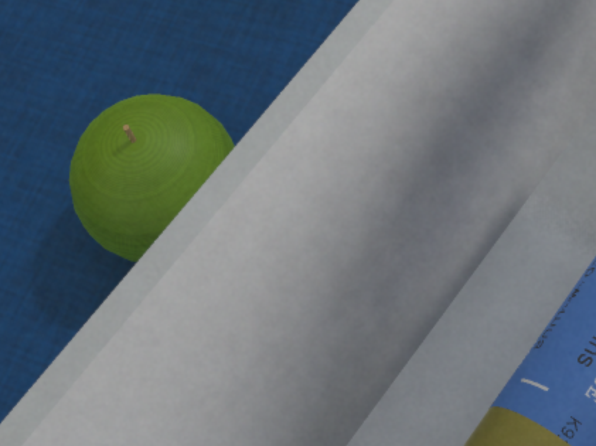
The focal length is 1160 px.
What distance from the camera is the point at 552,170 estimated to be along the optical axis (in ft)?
1.65

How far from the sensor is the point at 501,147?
43.0 centimetres

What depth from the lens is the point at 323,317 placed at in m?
0.37

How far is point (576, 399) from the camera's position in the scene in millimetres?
404

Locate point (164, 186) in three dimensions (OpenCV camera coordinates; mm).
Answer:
(-53, -15, 464)

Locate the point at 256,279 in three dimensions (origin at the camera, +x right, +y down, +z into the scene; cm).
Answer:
(-1.1, 1.5, 31.1)

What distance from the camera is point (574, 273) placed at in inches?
18.93

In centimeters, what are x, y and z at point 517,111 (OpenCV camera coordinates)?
(8.0, -4.1, 42.2)

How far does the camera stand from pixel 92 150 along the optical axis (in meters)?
0.47

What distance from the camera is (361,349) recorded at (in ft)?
1.37

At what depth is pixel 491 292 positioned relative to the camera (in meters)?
0.48

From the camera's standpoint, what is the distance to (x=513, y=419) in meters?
0.41
